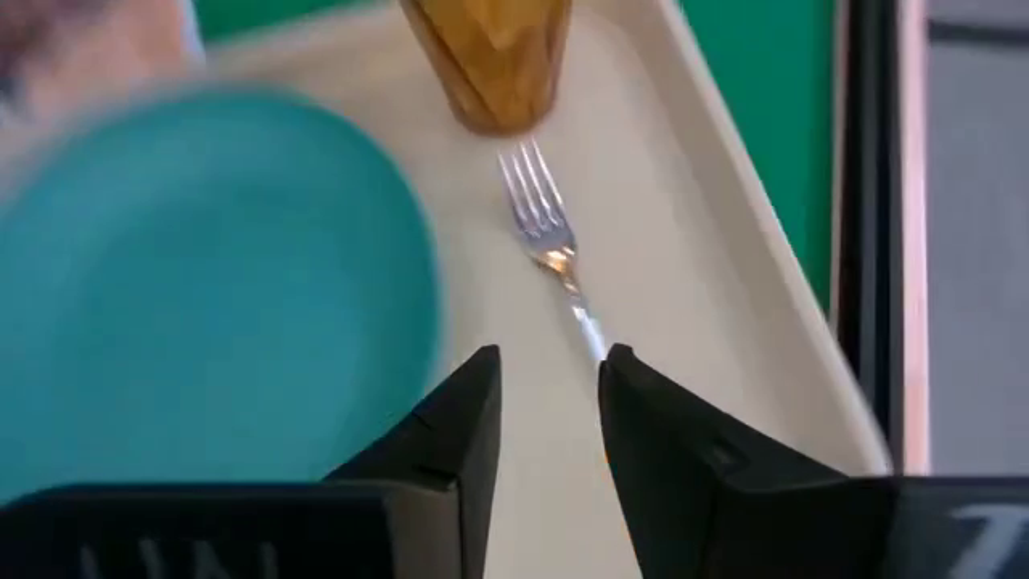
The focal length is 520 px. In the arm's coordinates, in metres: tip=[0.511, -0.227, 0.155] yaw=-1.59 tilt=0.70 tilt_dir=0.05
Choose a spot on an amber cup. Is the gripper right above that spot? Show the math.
Amber cup: at (487, 58)
Going straight down, the gripper lands at: (551, 424)
Offset right in the image ≈ -0.027 m
Offset up in the image ≈ 0.158 m
Image right, in the arm's axes = (cos(yaw), sin(yaw)) = (cos(-1.59), sin(-1.59)) = (-0.019, -1.000)
Image up, in the arm's axes = (-sin(yaw), cos(yaw)) = (1.000, -0.019)
Move = offset right · image right + offset up · image up = -0.027 · (-0.019, -1.000) + 0.158 · (1.000, -0.019) = (0.159, 0.024) m
Goal = tip + move = (0.511, -0.227) + (0.159, 0.024) = (0.670, -0.203) m
Distance to move = √(0.159² + 0.024²) = 0.161 m
Lined up (within 0.02 m)? 0.161 ≥ 0.02, so no
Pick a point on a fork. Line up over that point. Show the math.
Fork: at (547, 242)
Going straight down, the gripper lands at: (551, 424)
Offset right in the image ≈ -0.001 m
Offset up in the image ≈ 0.090 m
Image right, in the arm's axes = (cos(yaw), sin(yaw)) = (cos(-1.59), sin(-1.59)) = (-0.019, -1.000)
Image up, in the arm's axes = (-sin(yaw), cos(yaw)) = (1.000, -0.019)
Move = offset right · image right + offset up · image up = -0.001 · (-0.019, -1.000) + 0.090 · (1.000, -0.019) = (0.090, -0.001) m
Goal = tip + move = (0.511, -0.227) + (0.090, -0.001) = (0.601, -0.228) m
Distance to move = √(0.090² + (-0.001)²) = 0.090 m
Already lined up (within 0.02 m)? 0.090 ≥ 0.02, so no
